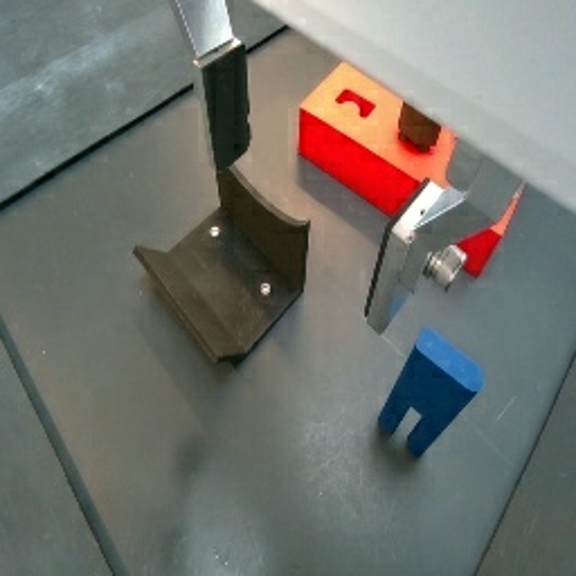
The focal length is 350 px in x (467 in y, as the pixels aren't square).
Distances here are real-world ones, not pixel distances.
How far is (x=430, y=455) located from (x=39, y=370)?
337 millimetres

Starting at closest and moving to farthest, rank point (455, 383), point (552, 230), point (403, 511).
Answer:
1. point (455, 383)
2. point (403, 511)
3. point (552, 230)

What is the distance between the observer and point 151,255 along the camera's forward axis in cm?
32.7

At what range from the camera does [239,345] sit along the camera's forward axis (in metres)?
0.310

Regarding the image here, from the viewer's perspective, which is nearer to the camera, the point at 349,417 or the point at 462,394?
the point at 462,394

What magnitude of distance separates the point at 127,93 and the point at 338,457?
1.356 feet

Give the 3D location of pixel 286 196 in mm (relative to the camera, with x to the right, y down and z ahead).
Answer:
(6, -78, 401)

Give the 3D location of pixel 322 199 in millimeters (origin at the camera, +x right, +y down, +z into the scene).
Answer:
(47, -76, 400)

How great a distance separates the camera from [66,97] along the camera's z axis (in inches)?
16.31

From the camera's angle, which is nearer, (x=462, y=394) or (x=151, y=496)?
(x=462, y=394)

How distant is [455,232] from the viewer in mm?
93

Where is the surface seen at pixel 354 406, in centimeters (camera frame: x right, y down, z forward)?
(6.2, 7.5, 29.6)

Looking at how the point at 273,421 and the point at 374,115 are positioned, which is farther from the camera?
the point at 374,115

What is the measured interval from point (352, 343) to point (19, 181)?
39.0 cm

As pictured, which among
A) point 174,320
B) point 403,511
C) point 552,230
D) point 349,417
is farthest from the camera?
point 552,230

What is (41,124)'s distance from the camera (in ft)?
1.322

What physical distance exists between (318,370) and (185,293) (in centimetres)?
12.9

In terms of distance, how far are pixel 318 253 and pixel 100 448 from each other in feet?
0.780

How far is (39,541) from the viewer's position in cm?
22.3

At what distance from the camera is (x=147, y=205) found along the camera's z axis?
39.3 centimetres

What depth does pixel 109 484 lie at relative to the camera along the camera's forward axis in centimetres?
26.6

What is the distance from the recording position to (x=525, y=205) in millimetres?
399

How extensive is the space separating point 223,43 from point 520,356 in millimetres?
328
